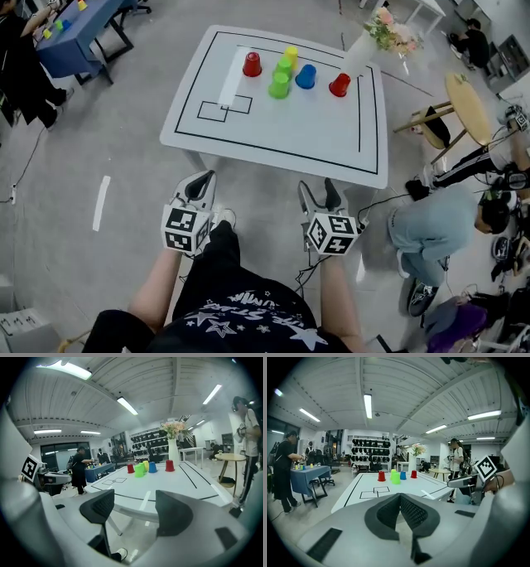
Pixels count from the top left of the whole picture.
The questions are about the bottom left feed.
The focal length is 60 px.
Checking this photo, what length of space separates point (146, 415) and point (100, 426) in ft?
8.987

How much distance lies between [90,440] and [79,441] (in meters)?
0.836

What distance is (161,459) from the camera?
2.666 metres

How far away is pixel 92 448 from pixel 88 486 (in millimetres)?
5280

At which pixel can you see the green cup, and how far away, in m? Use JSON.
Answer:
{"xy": [140, 470], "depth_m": 0.434}

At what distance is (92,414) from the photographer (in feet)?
6.330

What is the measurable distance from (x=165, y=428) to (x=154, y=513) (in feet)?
1.731

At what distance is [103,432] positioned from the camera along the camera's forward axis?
4.126 metres

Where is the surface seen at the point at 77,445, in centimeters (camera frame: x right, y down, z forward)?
(-428.6, -118.1, 374.0)

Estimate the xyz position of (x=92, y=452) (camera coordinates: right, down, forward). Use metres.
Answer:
(-3.346, -0.677, 4.441)

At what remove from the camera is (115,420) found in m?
3.050

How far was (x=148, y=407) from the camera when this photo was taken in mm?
2317

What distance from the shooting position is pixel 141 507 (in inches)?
7.01

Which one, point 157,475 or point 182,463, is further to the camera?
point 182,463

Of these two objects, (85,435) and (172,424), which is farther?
(85,435)

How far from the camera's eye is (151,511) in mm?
155

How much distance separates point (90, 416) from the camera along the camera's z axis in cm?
201.7

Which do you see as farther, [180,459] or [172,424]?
[180,459]
